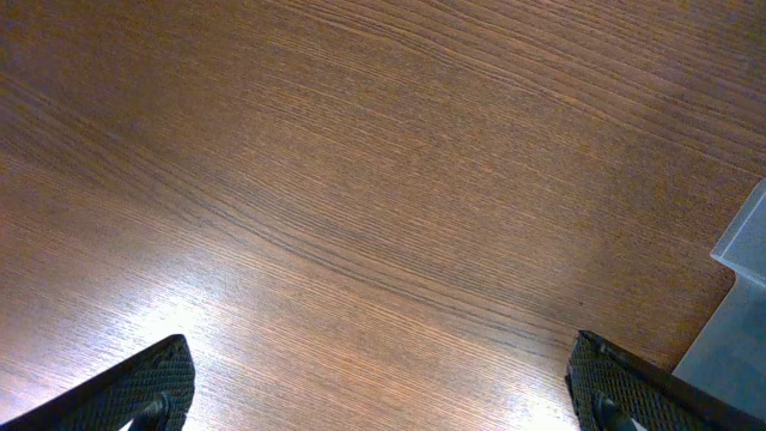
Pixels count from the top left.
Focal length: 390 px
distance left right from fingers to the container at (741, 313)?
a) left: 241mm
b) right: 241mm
b
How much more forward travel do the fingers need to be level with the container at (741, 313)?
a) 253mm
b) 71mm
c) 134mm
c
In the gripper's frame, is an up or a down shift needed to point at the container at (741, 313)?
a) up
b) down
b
